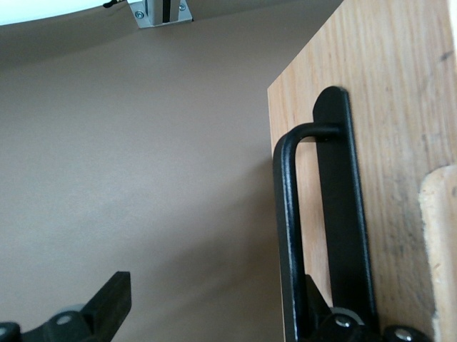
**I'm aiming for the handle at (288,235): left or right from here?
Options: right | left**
right

